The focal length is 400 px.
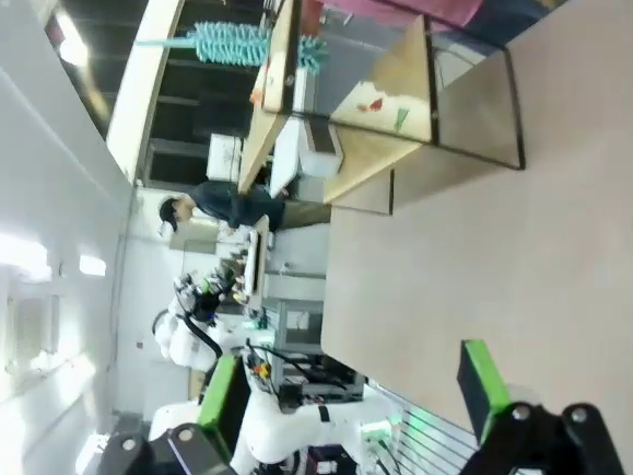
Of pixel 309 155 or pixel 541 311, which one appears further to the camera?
pixel 309 155

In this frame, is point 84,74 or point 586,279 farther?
point 84,74

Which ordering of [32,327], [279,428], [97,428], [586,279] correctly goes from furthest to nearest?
[97,428] > [32,327] > [279,428] > [586,279]

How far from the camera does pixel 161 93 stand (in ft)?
18.836

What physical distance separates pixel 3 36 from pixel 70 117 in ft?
4.714

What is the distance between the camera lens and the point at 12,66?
1.816 metres

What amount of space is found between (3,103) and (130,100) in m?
3.814

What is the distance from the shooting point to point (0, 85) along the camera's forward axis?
174.2 cm

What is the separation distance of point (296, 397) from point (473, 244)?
1.965 metres

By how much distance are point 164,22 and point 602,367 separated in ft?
21.293

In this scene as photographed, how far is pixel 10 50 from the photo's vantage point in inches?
67.91

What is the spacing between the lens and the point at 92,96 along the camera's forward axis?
514.8 centimetres

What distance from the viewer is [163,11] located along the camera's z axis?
16.833ft

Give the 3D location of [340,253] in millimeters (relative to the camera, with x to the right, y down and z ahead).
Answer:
(76, 49, 1241)

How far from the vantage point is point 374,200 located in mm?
1019

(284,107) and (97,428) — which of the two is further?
(97,428)

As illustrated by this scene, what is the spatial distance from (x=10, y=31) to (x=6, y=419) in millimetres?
2606

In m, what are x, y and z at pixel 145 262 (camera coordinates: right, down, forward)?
(-2.443, 0.348, 5.338)

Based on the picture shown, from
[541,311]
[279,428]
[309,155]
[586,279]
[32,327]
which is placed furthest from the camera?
[32,327]

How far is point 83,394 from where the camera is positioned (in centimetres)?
364.4

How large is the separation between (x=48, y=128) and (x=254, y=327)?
2250mm

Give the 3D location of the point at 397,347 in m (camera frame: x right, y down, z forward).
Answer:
(0.170, 0.227, 0.794)

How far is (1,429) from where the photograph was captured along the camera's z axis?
1870 millimetres
